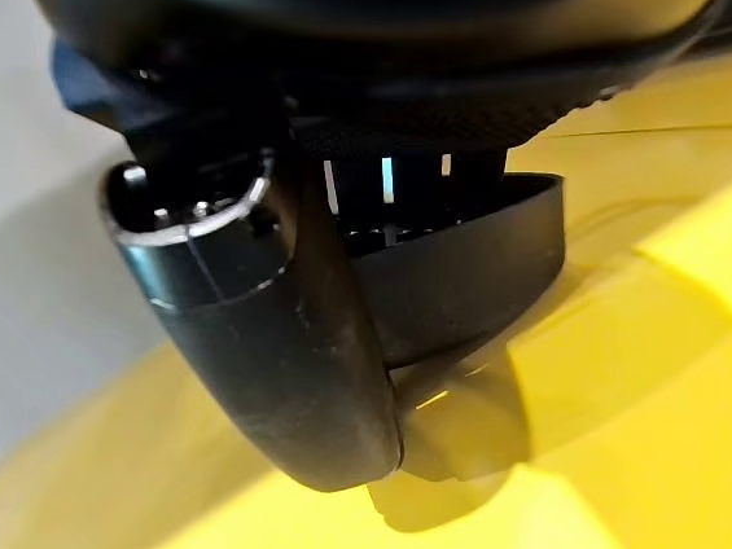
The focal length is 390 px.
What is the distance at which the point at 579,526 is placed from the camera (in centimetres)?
7.3

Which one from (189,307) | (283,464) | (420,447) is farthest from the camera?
(420,447)

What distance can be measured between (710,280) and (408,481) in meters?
0.096

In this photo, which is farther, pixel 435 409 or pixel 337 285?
pixel 435 409

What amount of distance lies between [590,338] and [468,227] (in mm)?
55

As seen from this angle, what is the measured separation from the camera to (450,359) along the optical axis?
0.126 metres

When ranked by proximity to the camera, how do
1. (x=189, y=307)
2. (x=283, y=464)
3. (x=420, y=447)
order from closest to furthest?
(x=189, y=307), (x=283, y=464), (x=420, y=447)

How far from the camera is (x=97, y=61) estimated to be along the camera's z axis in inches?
2.03

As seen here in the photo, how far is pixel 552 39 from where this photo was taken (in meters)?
0.048

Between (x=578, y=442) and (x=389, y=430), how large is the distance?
0.045 m

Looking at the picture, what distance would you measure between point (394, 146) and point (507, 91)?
0.020 meters

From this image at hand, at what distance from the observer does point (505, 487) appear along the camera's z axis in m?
0.086

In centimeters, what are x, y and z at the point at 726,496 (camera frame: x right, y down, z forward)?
(6.4, 4.0, 6.4)

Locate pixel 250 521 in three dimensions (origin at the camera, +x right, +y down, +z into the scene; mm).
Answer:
(-36, 77, 120)

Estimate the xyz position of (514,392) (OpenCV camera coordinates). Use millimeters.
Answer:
(41, 32, 104)

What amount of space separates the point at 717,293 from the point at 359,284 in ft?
0.310

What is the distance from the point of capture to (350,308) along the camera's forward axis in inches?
2.58

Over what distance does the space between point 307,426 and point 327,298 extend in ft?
0.083

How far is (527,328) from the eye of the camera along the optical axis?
0.120 metres

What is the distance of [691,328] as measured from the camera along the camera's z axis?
9.3cm

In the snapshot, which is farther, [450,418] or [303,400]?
[450,418]

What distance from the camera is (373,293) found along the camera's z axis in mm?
80
